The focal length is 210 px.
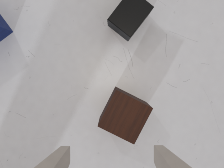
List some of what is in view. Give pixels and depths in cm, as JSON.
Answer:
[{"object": "block", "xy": [124, 115], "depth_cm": 25.8}]

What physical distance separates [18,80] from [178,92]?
23.5 centimetres

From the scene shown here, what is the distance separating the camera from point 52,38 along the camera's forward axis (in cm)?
30.2

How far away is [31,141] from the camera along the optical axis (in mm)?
312

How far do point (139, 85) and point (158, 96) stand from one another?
0.109ft

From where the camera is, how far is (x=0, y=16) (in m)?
0.293

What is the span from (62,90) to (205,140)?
8.93 inches

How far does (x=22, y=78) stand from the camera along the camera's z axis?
0.305m

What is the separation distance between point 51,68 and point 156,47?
156mm

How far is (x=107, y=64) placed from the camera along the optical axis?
0.998 ft

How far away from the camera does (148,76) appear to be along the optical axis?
30.6 centimetres

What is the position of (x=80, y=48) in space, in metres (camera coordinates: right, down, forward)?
(-0.045, -0.052, 0.303)

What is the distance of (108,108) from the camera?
0.257 metres

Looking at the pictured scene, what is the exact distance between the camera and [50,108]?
0.308 metres

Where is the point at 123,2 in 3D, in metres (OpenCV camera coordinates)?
(0.015, -0.102, 0.261)
